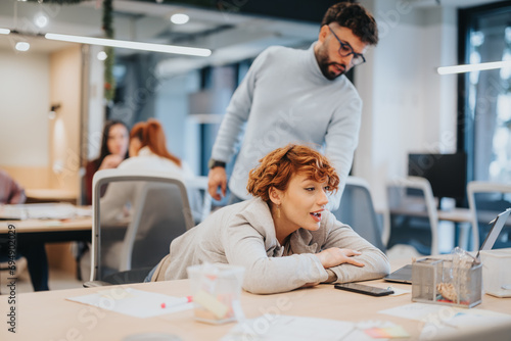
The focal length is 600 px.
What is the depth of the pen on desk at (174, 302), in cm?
139.6
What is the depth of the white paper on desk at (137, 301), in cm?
140.8
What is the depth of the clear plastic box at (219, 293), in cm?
122.1
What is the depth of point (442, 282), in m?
1.478
